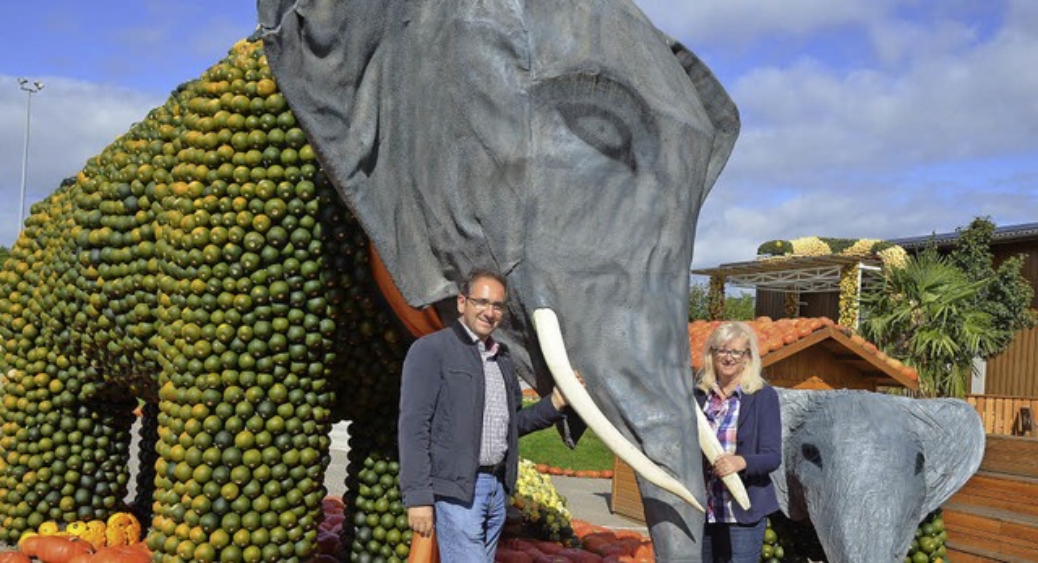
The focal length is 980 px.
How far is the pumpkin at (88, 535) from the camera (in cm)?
464.1
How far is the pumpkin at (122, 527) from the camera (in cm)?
481.2
